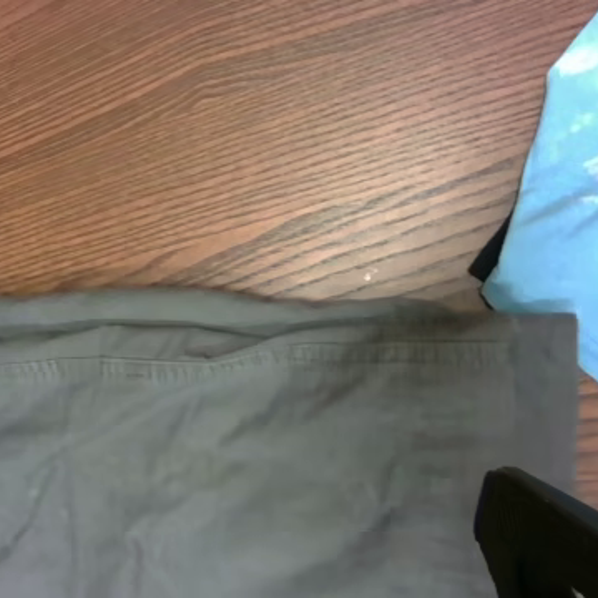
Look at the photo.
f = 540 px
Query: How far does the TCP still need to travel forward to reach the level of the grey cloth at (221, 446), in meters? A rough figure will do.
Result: 0.19
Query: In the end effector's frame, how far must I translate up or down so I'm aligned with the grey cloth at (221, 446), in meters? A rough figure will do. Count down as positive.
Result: 0.15
